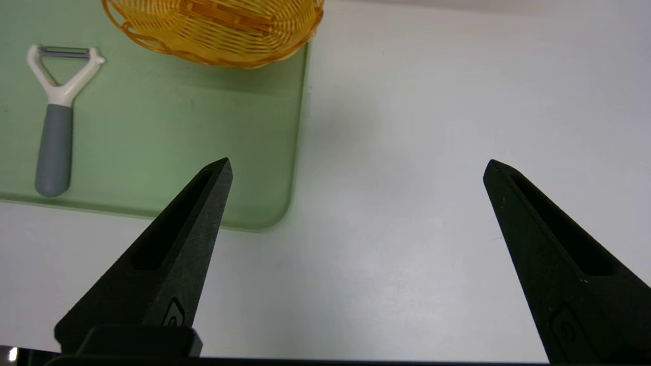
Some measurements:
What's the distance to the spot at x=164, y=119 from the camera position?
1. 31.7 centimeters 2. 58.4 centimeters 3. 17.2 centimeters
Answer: 1
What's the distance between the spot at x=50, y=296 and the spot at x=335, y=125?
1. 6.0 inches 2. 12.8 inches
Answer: 2
